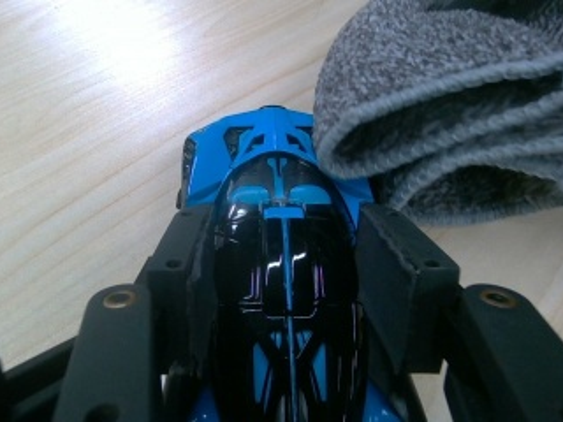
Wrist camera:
(1) In this image, which is closer: the surface at (23, 196) or the surface at (32, 320)? Reply in plain English.
Solution: It's the surface at (32, 320).
(2) Range to the surface at (438, 115)? Reply in plain English.
Solution: Roughly 11.3 cm from the viewpoint.
(3) Distance of the surface at (382, 34) from the lens? Reply in plain English.
Solution: That's 12.5 cm.
(4) how far behind the surface at (426, 125), depth-wise, is the surface at (514, 189)? Reply in plain English.
Solution: It's 2.7 cm deeper.
(5) What's the z-distance of the surface at (48, 266) from the camera? Reply in plain English.
Solution: 13.2 cm or so.
(6) So how far is the surface at (514, 189) from the surface at (426, 125)? Reply in plain English.
Solution: That's roughly 5.1 cm.
